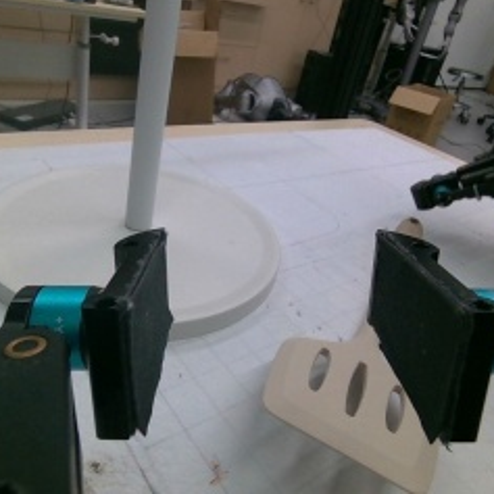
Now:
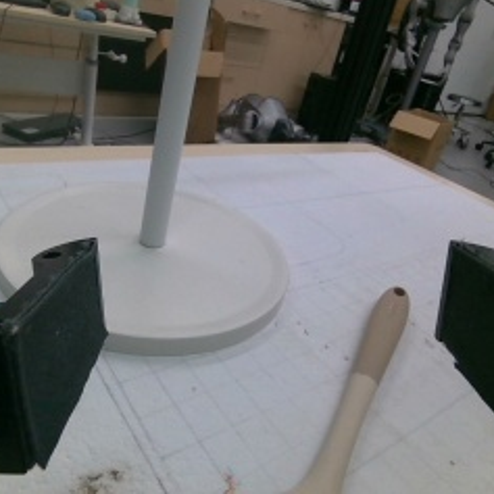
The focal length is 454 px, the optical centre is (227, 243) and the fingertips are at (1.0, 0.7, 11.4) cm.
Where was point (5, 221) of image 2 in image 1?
out of view
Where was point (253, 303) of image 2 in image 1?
[243, 284]
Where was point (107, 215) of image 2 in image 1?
[91, 199]
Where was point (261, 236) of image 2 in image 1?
[253, 216]
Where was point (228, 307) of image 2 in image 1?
[216, 290]
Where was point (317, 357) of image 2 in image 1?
[310, 339]
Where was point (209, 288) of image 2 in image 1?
[197, 271]
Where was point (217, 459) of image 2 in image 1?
[204, 447]
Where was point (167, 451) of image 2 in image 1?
[151, 440]
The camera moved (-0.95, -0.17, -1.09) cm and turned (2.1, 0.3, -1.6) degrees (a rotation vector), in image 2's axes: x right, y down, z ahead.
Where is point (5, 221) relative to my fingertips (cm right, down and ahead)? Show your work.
Same point in image 1: out of view, so can't triangulate
Depth by eye ≈ 32.0 cm
Right of the camera ≈ -15.8 cm
Down from the camera ≈ -1.5 cm
Offset = (right, down, depth) - fingertips = (-15.8, -1.5, 32.0) - (1.0, 0.7, 11.4) = (-16.8, -2.2, 20.6) cm
Between the fingers? no
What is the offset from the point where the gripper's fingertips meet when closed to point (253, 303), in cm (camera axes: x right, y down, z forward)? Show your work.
Same point in image 1: (243, 284)
Lens distortion: small
Corrected for the turn = (243, 284) rotated by (-2.1, -0.3, 1.6) degrees = (239, 301)
Disparity in x = 239 - 253 = -14 px
Pixels from centre = 239 - 227 = 12 px
Depth = (focal length * move right - pixels from centre * move ahead) / disparity = (454 * (-0.95) - 12 * (-1.09)) / (-14) = (-431.3 - (-13.08)) / (-14) = -418.22 / (-14) = 29.9 cm
Right of the camera = (x - centre x) * depth / focal length = (253 - 227) * 29.9 / 454 = 1.7 cm
Down from the camera = (y - centre y) * depth / focal length = (303 - 243) * 29.9 / 454 = 4.0 cm
Offset = (right, down, depth) - fingertips = (1.7, 4.0, 29.9) - (1.0, 0.7, 11.4) = (0.7, 3.3, 18.5) cm
Between the fingers? no
